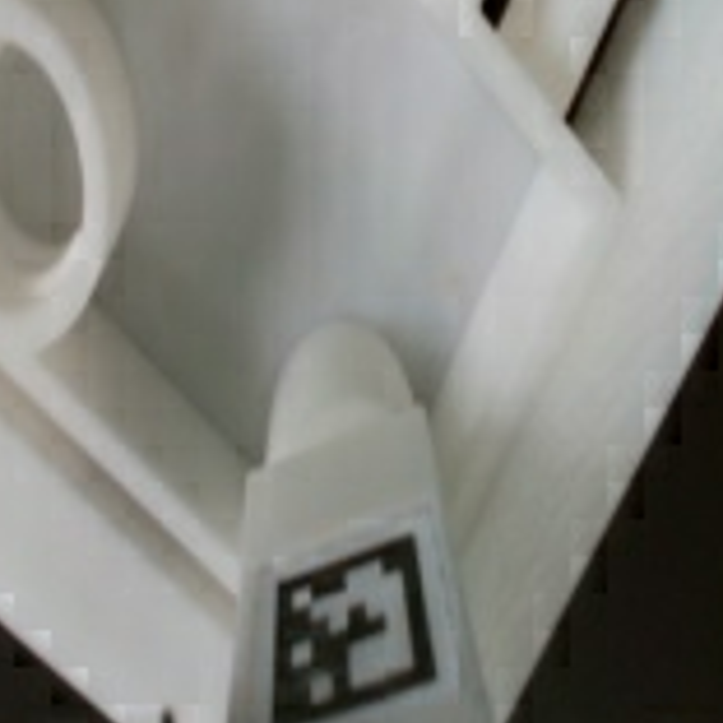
Between the surface at <85, 349> and the surface at <247, 595>, the lens is nearest to the surface at <247, 595>.
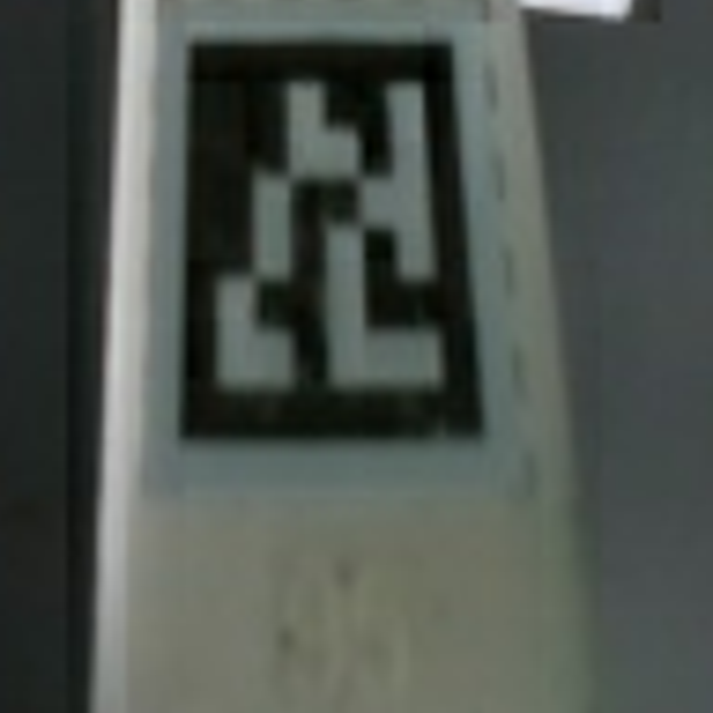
Between the surface at <55, 352> and the surface at <605, 516>, the lens is nearest to the surface at <55, 352>.
